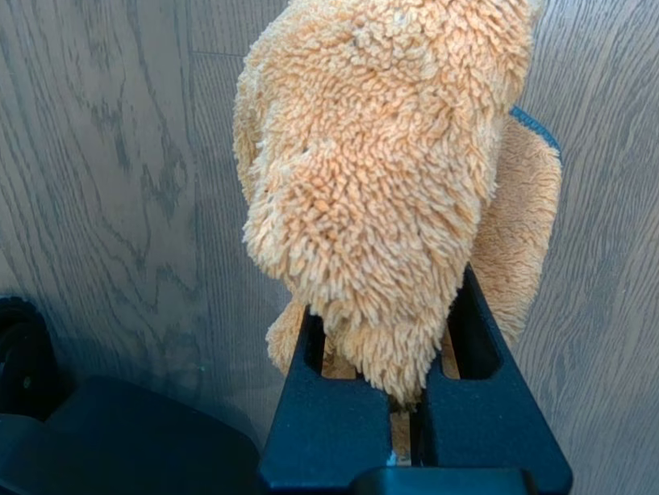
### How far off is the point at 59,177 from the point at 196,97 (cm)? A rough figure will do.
about 14 cm

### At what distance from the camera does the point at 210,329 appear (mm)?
about 513 mm

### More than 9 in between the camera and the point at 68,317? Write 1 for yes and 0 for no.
1

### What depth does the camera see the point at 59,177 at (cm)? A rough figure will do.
about 45 cm

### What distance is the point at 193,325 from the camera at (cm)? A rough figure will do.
about 51 cm

